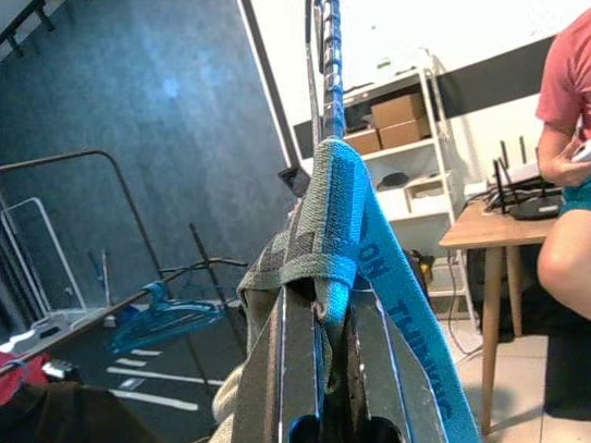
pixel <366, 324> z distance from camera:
82 millimeters.
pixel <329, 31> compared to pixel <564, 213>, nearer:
Pixel <329, 31>.
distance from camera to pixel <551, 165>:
1090 millimeters.
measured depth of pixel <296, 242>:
92 millimeters.
